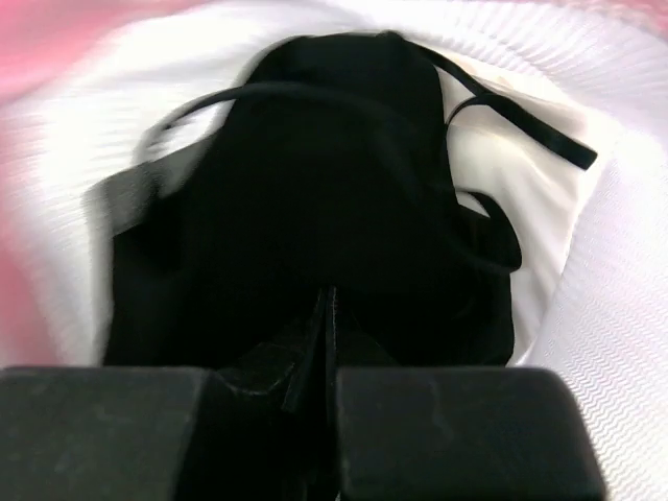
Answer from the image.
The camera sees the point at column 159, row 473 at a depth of three centimetres.
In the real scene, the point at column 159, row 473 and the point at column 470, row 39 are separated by nineteen centimetres, point to point.
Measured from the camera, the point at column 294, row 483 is seven centimetres away.
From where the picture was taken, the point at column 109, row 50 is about nineteen centimetres away.
